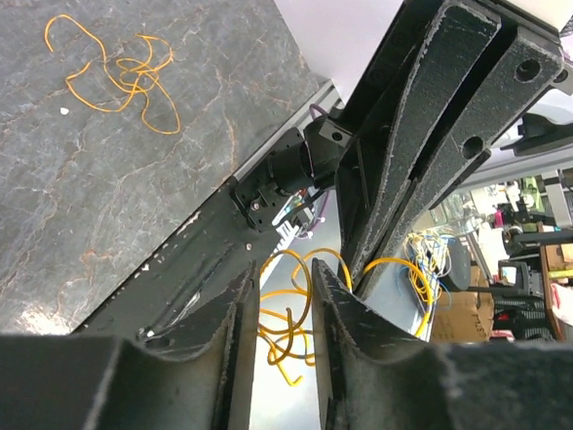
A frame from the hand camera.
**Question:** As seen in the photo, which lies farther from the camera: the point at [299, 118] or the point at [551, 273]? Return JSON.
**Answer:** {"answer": "point at [551, 273]"}

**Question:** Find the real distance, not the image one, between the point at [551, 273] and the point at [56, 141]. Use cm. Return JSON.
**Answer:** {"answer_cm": 357.1}

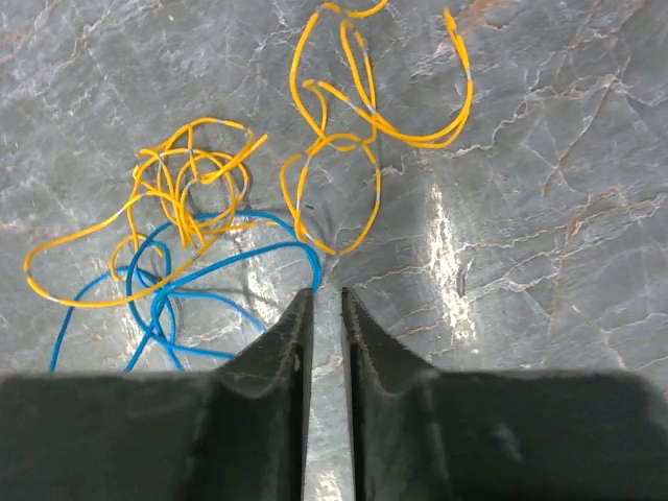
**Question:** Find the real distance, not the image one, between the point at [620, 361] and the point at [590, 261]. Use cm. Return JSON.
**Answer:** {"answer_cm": 4.5}

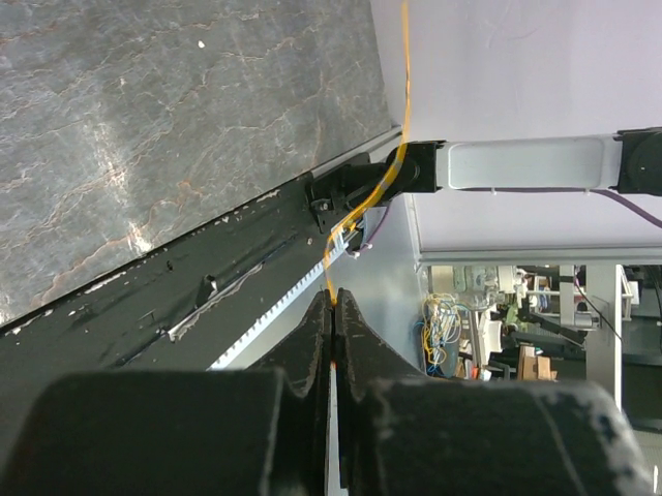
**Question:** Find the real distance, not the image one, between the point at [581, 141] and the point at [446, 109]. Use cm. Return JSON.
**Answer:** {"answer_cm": 38.9}

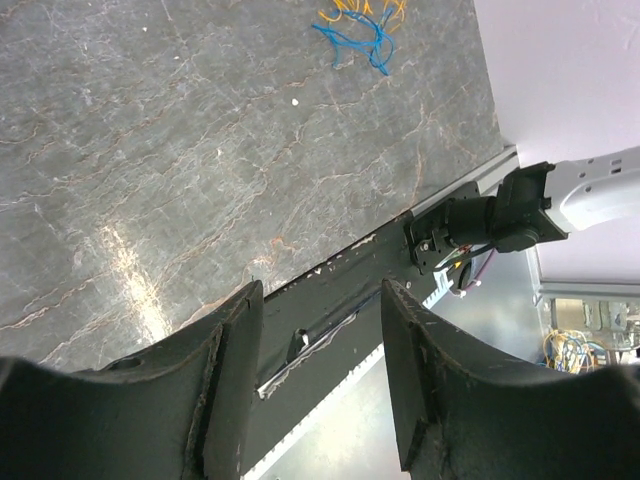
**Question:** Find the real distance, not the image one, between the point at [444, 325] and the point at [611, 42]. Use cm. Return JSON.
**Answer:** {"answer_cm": 70.6}

